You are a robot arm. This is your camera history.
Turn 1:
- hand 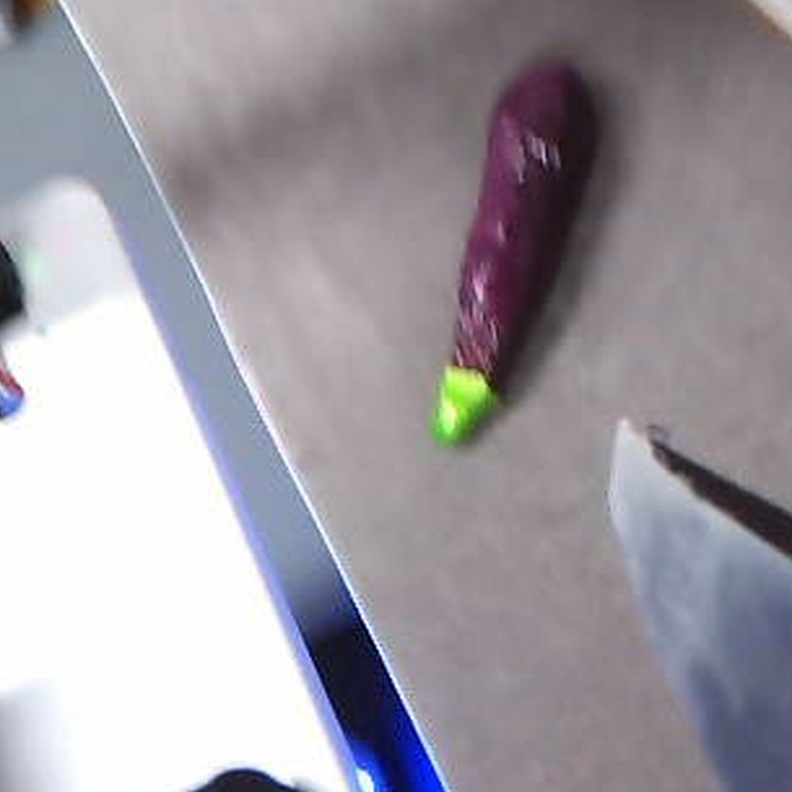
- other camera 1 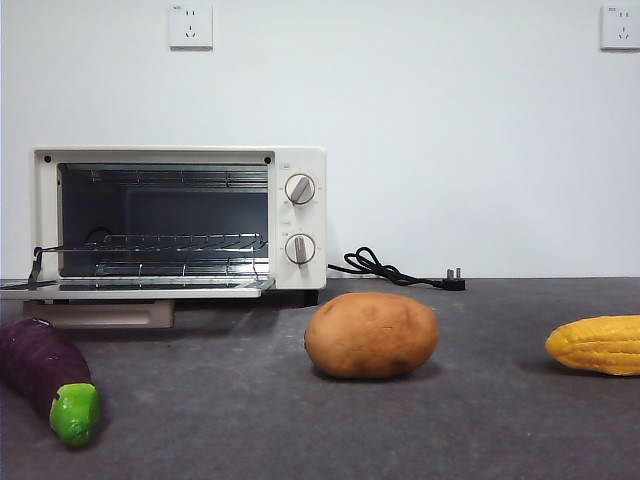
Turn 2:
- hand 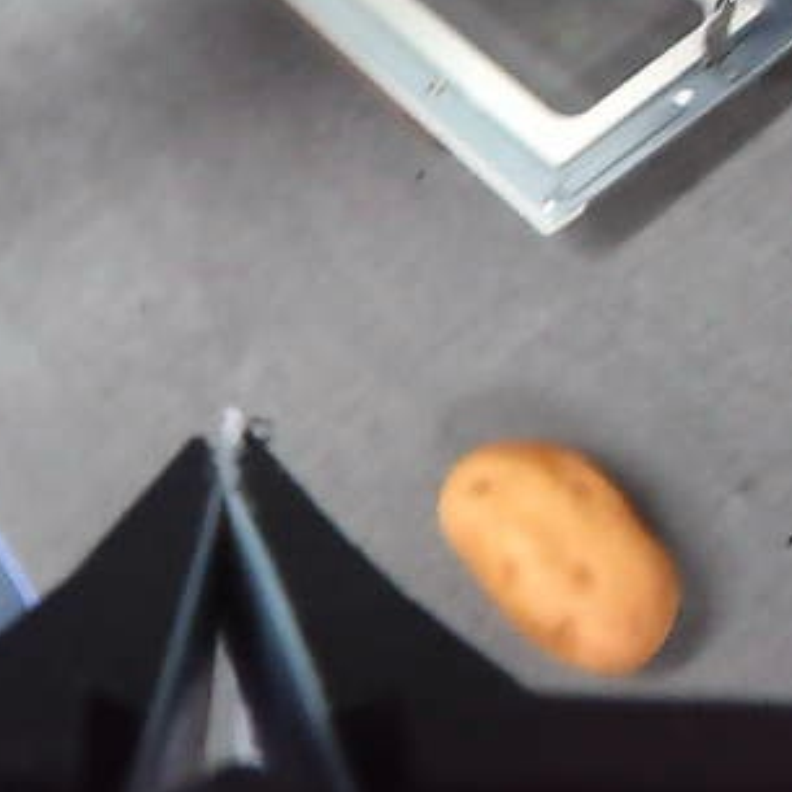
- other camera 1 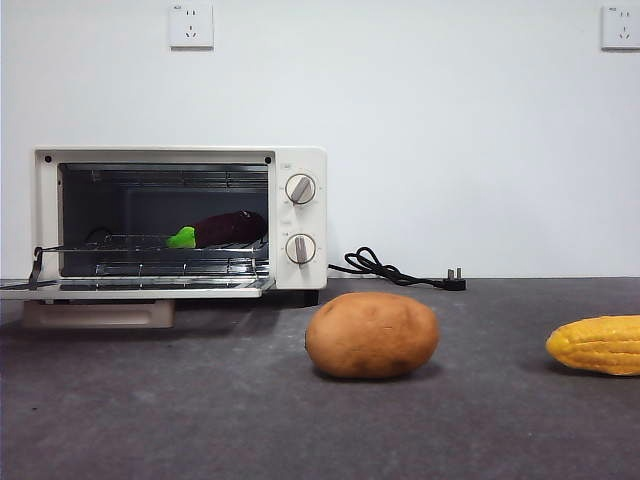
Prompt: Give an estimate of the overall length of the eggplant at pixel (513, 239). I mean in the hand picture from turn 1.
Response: Approximately 0.158 meters.

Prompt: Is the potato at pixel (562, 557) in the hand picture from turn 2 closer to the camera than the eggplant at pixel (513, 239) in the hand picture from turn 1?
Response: Yes.

